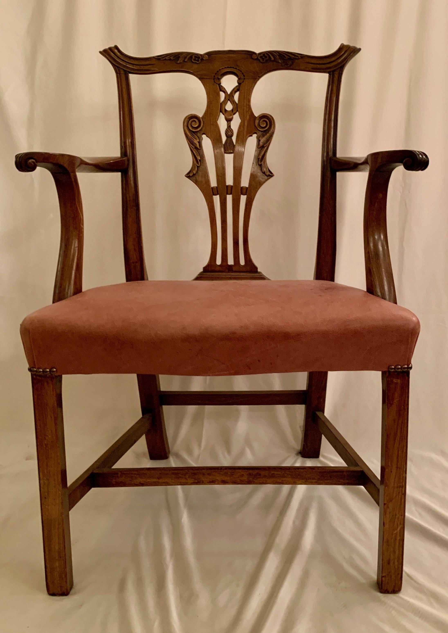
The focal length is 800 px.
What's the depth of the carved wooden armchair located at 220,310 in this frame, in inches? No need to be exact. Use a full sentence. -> Seen from the camera, the carved wooden armchair located at 220,310 lies at a depth of 49 inches.
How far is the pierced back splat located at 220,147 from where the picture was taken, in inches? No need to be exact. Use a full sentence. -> The depth of the pierced back splat located at 220,147 is 65 inches.
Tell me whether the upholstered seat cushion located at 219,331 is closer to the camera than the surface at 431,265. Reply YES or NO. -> YES
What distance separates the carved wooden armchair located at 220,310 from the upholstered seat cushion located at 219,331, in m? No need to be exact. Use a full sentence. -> From the carved wooden armchair located at 220,310 to the upholstered seat cushion located at 219,331 it is 0.04 meters.
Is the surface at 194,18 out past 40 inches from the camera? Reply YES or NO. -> YES
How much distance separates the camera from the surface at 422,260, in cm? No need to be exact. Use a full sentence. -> The distance from the camera to the surface at 422,260 is 190 centimeters.
